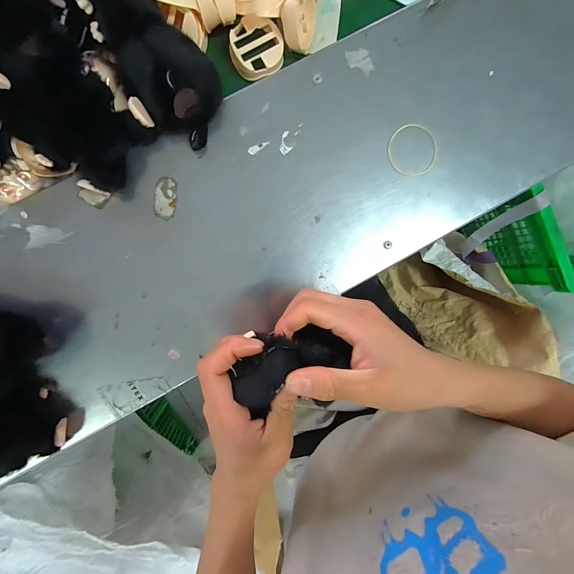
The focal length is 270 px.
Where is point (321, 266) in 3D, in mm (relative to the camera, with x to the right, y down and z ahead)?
(39, -23, 301)

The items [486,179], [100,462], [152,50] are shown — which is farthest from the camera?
[100,462]

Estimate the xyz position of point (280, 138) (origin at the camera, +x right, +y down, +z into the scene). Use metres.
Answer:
(-0.006, -0.157, 0.286)

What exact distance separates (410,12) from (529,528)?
485 mm

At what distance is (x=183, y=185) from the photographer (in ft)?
0.917

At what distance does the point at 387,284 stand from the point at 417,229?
0.407 meters

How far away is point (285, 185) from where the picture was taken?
0.949ft

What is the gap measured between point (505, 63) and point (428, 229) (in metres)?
0.197

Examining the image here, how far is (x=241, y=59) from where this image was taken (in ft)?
0.922

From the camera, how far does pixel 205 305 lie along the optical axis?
291 mm

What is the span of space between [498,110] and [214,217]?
33.9cm

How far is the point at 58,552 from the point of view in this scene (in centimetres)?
40.7

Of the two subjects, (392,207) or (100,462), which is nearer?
(392,207)

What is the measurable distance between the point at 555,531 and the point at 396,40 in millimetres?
458

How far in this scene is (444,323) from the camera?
60.1 centimetres

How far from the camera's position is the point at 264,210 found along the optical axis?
0.942ft

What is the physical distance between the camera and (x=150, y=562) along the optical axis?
45.9cm

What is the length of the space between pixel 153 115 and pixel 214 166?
0.067m

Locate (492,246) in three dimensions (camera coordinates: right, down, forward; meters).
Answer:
(0.515, -0.102, 0.678)

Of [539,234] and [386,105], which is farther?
[539,234]

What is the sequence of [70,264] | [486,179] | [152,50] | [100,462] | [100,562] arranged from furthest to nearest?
[100,462] → [100,562] → [486,179] → [70,264] → [152,50]

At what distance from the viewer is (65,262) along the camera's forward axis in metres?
0.276
